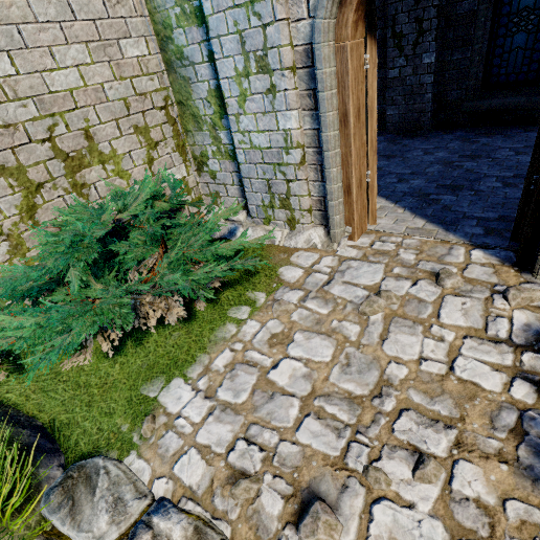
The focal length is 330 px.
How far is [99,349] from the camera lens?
364cm

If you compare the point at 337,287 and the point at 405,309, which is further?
the point at 337,287

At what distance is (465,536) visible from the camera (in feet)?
5.67

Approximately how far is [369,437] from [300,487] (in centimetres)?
59

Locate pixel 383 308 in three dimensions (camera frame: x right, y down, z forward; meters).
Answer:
(1.08, 0.37, 3.13)

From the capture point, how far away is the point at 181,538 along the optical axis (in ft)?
6.90

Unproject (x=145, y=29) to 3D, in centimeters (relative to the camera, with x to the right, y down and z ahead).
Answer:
(-152, -294, 439)

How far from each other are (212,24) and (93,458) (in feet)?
14.1

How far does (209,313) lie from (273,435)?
1603 millimetres

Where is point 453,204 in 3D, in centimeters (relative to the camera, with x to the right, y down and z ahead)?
(251, -88, 454)

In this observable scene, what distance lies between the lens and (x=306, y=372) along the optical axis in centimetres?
286

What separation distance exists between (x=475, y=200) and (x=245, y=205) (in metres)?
3.21

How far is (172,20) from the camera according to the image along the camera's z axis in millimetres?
4190

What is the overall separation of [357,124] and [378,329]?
217 centimetres

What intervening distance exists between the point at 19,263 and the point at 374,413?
3.86m

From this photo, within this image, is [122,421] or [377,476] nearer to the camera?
[377,476]

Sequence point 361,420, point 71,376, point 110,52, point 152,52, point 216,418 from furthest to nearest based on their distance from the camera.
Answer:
point 152,52, point 110,52, point 71,376, point 216,418, point 361,420

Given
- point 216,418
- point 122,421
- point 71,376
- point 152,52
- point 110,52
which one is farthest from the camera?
point 152,52

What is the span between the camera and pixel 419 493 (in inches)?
77.1

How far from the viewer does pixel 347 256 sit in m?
3.94

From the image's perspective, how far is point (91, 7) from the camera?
3.88 meters

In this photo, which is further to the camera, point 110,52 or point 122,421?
point 110,52

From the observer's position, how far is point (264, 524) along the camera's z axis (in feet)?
6.69
